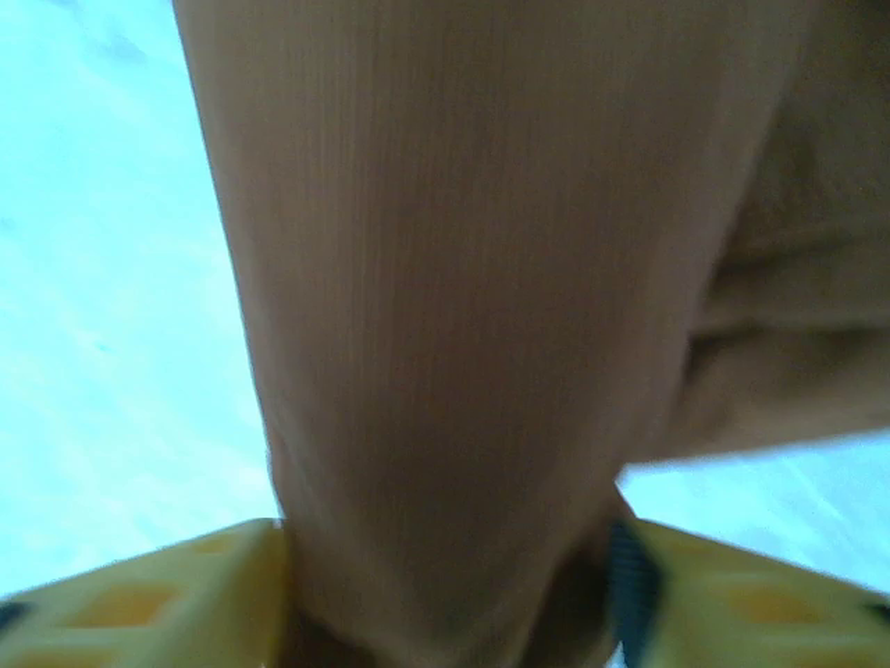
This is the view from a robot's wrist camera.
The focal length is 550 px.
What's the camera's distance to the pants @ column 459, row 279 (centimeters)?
6.7 cm

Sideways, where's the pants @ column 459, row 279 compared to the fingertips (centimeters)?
right by 0.1 cm

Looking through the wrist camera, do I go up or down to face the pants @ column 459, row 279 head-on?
up

